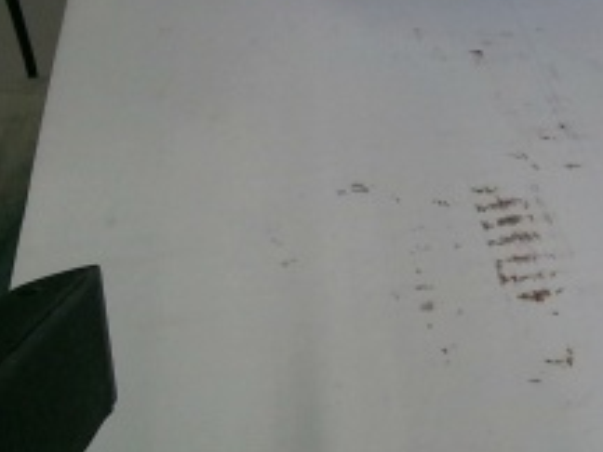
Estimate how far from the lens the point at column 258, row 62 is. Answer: 37.0 cm
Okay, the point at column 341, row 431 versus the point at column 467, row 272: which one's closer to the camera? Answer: the point at column 341, row 431
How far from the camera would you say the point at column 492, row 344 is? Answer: 26.6 cm
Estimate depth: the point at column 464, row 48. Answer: 39.0 cm
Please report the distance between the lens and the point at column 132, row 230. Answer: 29.4 cm
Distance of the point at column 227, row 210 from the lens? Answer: 30.3 cm
